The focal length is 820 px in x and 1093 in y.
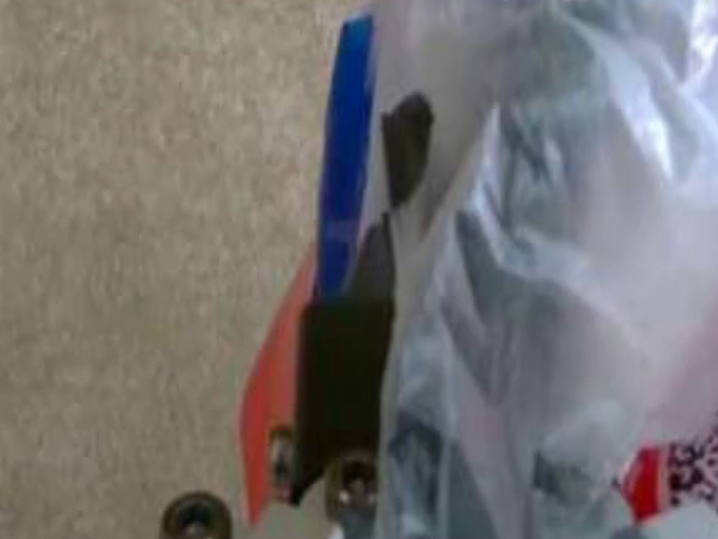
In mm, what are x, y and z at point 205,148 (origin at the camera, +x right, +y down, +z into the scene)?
(-94, -56, 499)

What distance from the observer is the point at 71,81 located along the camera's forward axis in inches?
18.43

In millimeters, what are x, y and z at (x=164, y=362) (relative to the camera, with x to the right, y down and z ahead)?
(-106, 38, 441)

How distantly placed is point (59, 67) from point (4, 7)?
4.0 centimetres

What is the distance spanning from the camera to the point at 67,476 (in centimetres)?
39.7

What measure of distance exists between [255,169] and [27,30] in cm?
14.5

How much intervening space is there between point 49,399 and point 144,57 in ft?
0.57

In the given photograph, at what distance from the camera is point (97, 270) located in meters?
0.44

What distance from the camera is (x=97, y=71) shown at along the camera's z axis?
479 millimetres

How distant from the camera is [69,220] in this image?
1.446ft

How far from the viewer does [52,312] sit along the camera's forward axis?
0.42 metres

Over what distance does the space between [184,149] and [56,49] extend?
3.34 inches

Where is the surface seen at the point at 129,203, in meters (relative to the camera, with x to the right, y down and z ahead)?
(-0.130, -0.028, 0.462)

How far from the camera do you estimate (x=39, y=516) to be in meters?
0.38

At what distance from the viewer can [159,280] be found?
455 mm

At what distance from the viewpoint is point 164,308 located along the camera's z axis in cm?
45.2
